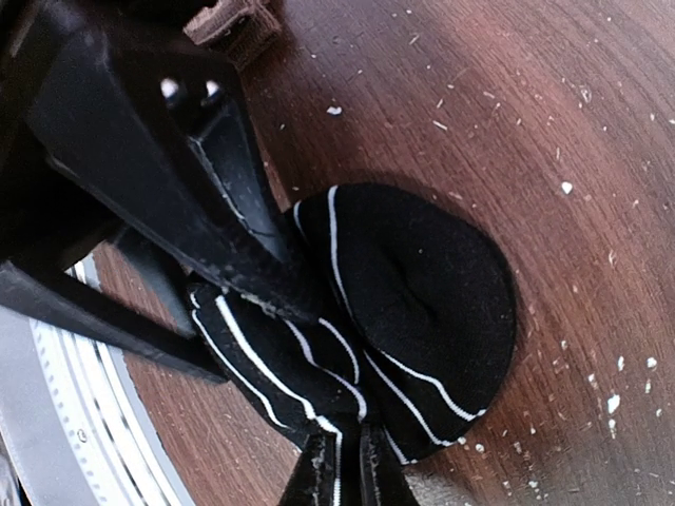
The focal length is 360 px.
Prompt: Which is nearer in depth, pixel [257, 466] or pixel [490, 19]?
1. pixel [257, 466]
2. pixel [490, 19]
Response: 2

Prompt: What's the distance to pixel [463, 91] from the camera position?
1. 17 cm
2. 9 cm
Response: 2

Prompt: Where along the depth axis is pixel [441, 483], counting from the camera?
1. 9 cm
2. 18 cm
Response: 1

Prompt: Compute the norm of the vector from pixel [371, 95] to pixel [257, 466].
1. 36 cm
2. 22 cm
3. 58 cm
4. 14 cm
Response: 4

